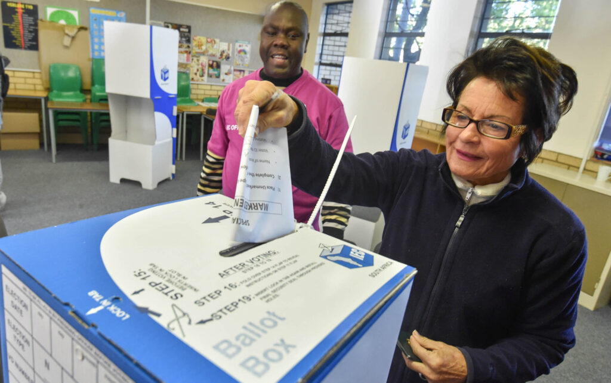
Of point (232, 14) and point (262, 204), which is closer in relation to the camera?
point (262, 204)

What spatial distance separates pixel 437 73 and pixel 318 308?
16.2ft

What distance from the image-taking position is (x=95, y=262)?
407 mm

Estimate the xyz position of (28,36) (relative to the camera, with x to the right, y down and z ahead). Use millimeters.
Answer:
(-3655, -2054, 4855)

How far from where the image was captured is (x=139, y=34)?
351 cm

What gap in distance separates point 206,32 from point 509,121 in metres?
6.11

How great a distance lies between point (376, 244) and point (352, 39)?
4.70 metres

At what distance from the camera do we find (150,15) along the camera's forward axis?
5480mm

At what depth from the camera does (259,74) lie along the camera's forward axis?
148 centimetres

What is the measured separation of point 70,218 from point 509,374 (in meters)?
3.41

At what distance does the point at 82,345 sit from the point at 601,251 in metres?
3.39

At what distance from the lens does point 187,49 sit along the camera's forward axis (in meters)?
5.88

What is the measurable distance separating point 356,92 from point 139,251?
6.30 feet

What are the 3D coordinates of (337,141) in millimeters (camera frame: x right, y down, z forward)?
(117, -184, 1343)

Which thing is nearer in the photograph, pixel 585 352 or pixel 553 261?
pixel 553 261

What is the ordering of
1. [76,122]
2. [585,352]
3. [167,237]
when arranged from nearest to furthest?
1. [167,237]
2. [585,352]
3. [76,122]

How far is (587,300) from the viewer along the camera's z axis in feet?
9.32

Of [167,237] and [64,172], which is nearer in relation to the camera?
[167,237]

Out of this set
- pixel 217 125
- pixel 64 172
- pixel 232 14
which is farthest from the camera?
pixel 232 14

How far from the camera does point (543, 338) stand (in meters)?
0.83

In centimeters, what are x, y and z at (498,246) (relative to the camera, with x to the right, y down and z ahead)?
(44, 13, 84)

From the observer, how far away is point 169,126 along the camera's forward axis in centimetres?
424

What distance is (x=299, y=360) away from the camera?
1.02 feet
